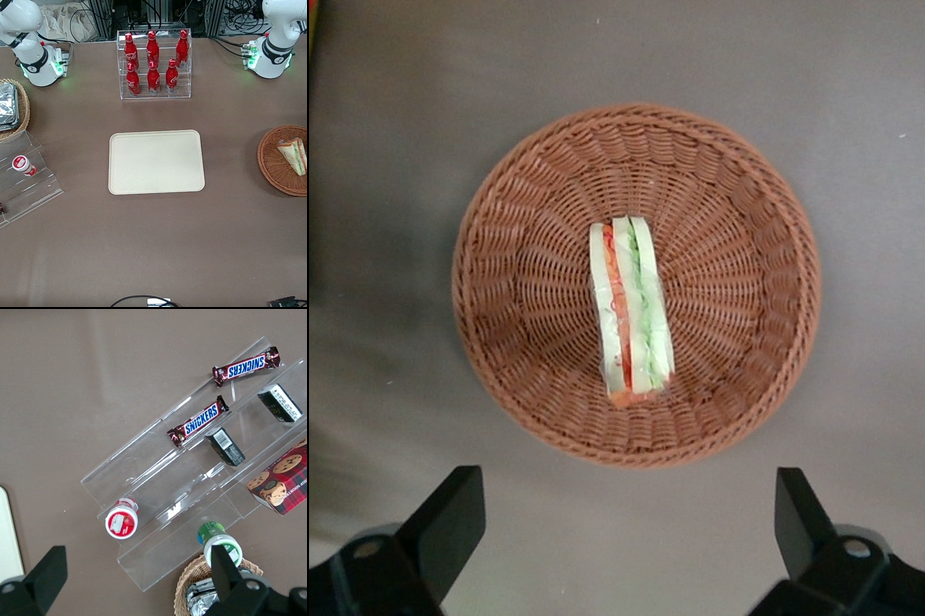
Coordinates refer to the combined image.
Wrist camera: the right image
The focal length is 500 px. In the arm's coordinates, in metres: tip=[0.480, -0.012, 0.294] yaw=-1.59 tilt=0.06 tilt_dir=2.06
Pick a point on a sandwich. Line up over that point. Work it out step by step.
Sandwich: at (630, 309)
Going straight down, the gripper lands at: (666, 333)
Gap right in the picture ~ -0.026 m
Gap up in the picture ~ 0.016 m
Picture right, in the arm's axes = (cos(yaw), sin(yaw)) = (cos(-1.59), sin(-1.59)) = (-0.019, -1.000)
Picture up, in the arm's axes = (-sin(yaw), cos(yaw)) = (1.000, -0.019)
Move = gap right * picture right + gap up * picture up = -0.026 * (-0.019, -1.000) + 0.016 * (1.000, -0.019) = (0.016, 0.026) m
Target = tip + move = (0.480, -0.012) + (0.016, 0.026) = (0.496, 0.014) m
Distance to move = sqrt(0.016**2 + 0.026**2) = 0.031 m
Lined up before moving (within 0.02 m)? 0.031 >= 0.02, so no
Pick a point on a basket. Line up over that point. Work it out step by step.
Basket: at (745, 243)
Going straight down, the gripper lands at: (666, 333)
Gap right in the picture ~ 0.065 m
Gap up in the picture ~ 0.058 m
Picture right, in the arm's axes = (cos(yaw), sin(yaw)) = (cos(-1.59), sin(-1.59)) = (-0.019, -1.000)
Picture up, in the arm's axes = (-sin(yaw), cos(yaw)) = (1.000, -0.019)
Move = gap right * picture right + gap up * picture up = 0.065 * (-0.019, -1.000) + 0.058 * (1.000, -0.019) = (0.057, -0.066) m
Target = tip + move = (0.480, -0.012) + (0.057, -0.066) = (0.537, -0.078) m
Distance to move = sqrt(0.057**2 + (-0.066)**2) = 0.087 m
Lined up before moving (within 0.02 m)? 0.087 >= 0.02, so no
